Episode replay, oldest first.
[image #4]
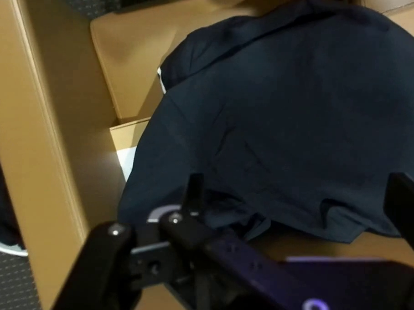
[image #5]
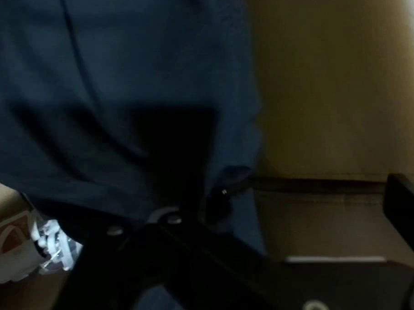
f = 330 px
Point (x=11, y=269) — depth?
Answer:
Its depth is about 43.4 cm.
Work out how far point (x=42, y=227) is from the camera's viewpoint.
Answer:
Point (x=42, y=227) sits about 42.9 cm away.
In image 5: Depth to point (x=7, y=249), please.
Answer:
About 45.0 cm from the camera.
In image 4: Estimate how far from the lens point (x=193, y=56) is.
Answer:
That's 59.3 cm.
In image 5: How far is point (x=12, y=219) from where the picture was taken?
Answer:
Around 44.7 cm.
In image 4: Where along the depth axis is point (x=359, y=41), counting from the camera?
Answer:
45.0 cm, roughly.
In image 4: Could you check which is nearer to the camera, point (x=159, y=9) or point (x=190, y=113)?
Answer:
point (x=190, y=113)
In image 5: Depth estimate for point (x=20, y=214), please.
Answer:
Looks like 44.9 cm.
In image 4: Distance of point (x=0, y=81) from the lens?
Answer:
I'd estimate 53.7 cm.
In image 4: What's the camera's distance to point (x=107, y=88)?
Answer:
Approximately 77.9 cm.
